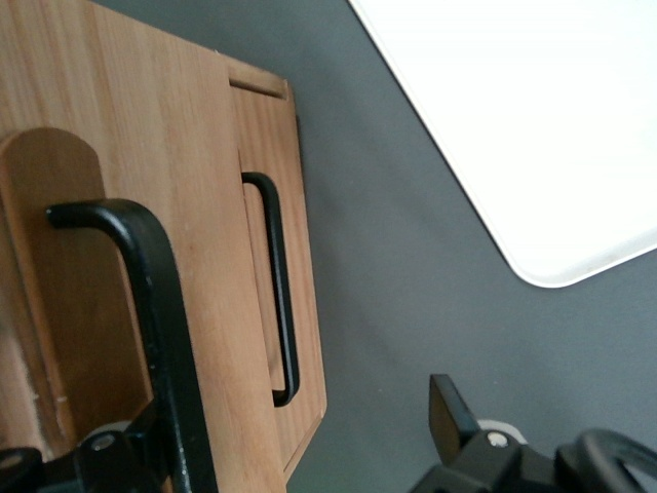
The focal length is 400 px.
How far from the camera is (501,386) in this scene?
0.372 metres

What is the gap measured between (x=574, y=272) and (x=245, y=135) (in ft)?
0.934

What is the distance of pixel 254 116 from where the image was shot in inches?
11.54

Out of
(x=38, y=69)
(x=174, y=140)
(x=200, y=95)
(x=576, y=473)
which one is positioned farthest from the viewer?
(x=200, y=95)

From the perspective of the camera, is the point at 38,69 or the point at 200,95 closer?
the point at 38,69

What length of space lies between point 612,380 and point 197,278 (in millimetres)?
354

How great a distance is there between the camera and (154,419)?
0.112 metres

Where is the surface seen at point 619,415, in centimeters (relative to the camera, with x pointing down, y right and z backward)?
(14.8, 25.1, -34.4)

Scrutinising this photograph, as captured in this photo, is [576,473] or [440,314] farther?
[440,314]

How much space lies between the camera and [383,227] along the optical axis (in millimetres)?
374

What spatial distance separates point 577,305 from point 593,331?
2.6cm

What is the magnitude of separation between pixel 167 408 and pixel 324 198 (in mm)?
288

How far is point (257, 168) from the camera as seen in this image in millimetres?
294

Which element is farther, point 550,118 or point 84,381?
point 550,118

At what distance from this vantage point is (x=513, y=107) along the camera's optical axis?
1.027 ft

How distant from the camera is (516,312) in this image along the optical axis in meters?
0.352

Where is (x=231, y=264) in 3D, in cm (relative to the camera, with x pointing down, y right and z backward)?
(1.0, -5.9, -23.1)

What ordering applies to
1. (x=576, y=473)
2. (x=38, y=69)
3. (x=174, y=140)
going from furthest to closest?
(x=174, y=140) > (x=38, y=69) > (x=576, y=473)

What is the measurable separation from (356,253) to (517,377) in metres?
0.190

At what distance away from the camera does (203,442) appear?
134mm

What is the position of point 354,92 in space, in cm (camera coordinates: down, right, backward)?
(-13.8, 1.9, -35.4)

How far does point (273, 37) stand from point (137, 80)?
0.788 feet

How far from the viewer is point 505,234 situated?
337 mm
